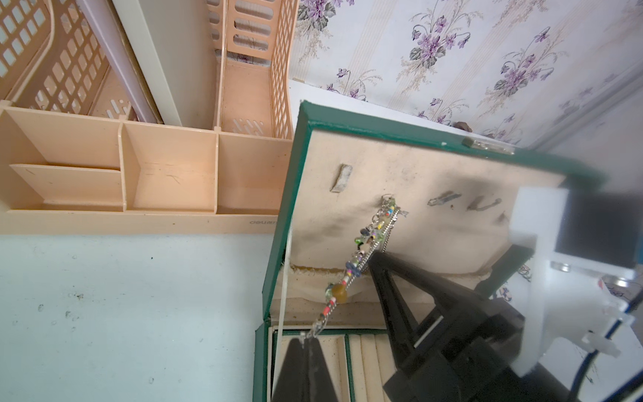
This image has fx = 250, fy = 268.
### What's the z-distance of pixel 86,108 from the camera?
Approx. 11.6 inches

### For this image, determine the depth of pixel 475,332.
Approx. 5.7 inches

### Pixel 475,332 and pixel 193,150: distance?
Approx. 10.5 inches

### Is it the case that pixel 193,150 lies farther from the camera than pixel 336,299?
Yes

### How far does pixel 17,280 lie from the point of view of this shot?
Approx. 8.0 inches

